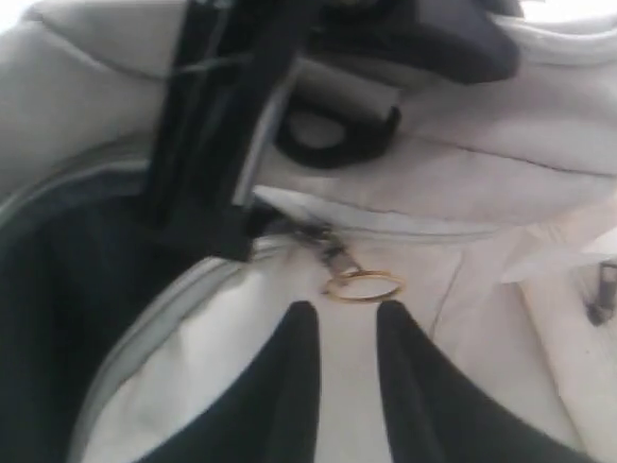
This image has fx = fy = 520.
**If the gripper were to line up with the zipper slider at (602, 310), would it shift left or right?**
right

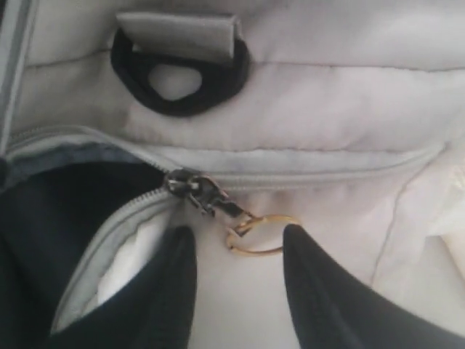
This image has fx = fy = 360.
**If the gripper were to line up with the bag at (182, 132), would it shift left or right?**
left

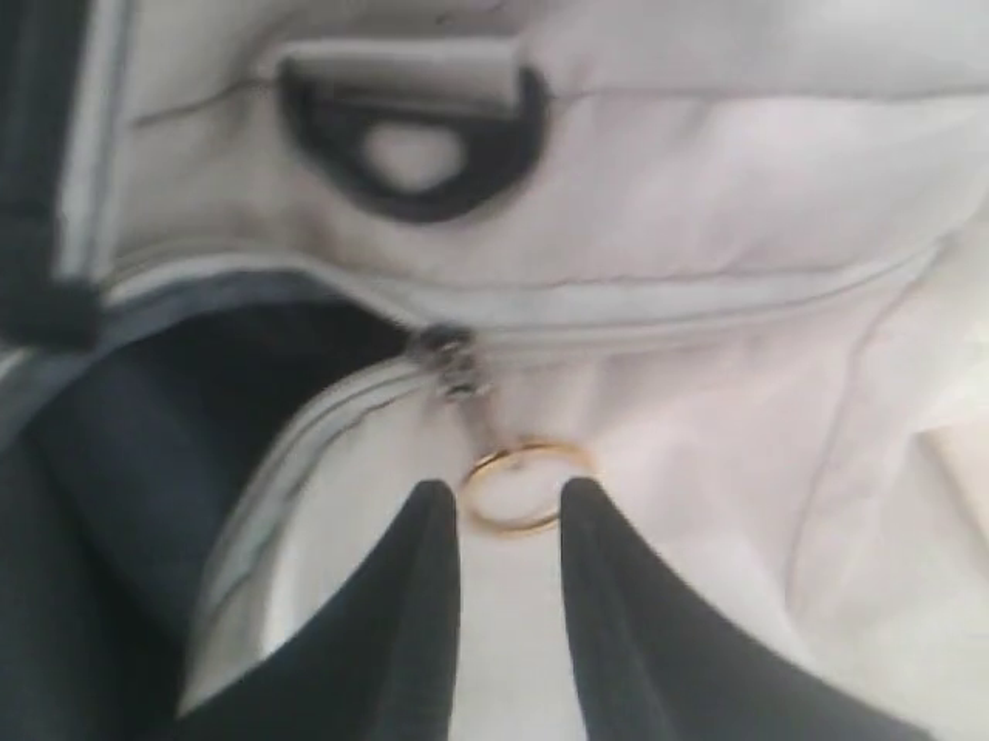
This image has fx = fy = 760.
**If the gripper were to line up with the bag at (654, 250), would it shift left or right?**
right

